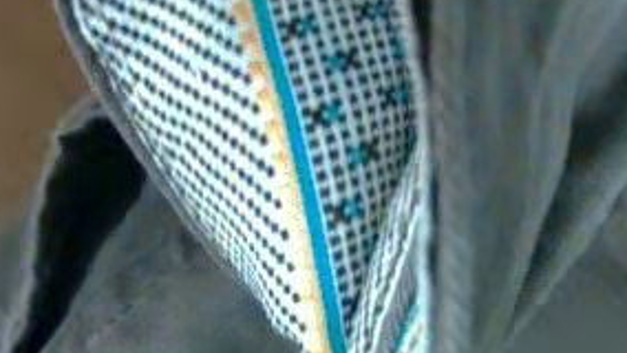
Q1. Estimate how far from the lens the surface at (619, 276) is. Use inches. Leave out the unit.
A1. 15

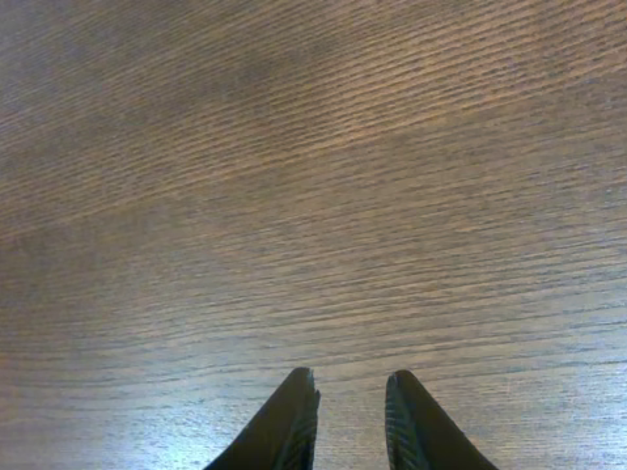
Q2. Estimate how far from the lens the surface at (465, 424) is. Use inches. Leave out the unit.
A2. 7

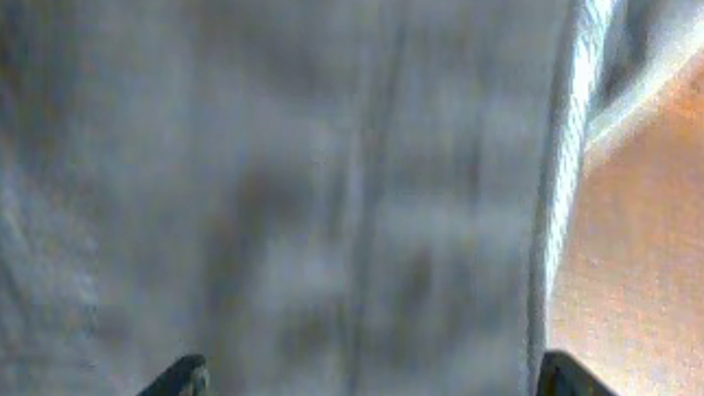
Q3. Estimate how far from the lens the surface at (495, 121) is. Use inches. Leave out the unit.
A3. 7

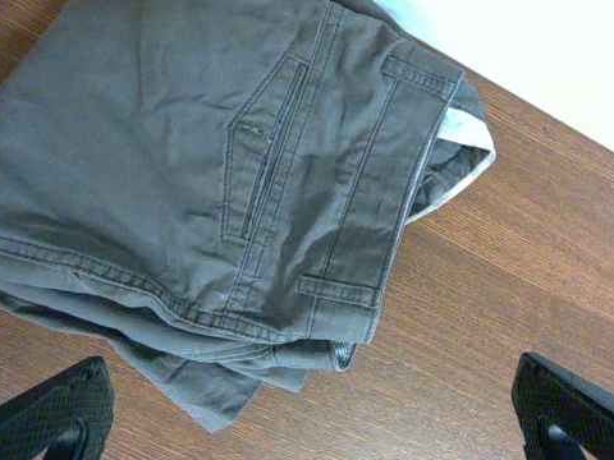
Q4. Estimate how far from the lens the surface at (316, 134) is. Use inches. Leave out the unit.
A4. 11

